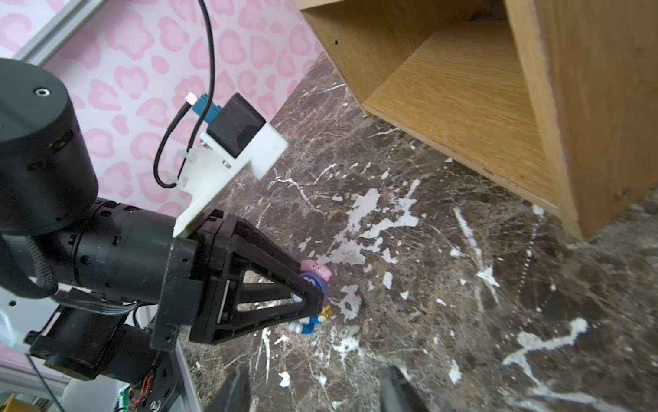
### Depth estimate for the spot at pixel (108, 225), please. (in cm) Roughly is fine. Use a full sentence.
The depth of the spot at pixel (108, 225) is 17 cm.

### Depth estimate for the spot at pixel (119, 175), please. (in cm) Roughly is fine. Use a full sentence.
The depth of the spot at pixel (119, 175) is 62 cm.

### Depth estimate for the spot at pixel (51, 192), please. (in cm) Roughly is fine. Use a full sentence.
The depth of the spot at pixel (51, 192) is 13 cm.

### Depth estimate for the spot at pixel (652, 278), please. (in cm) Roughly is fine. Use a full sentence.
The depth of the spot at pixel (652, 278) is 16 cm.

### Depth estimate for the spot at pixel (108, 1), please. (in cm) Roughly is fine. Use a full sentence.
The depth of the spot at pixel (108, 1) is 56 cm.

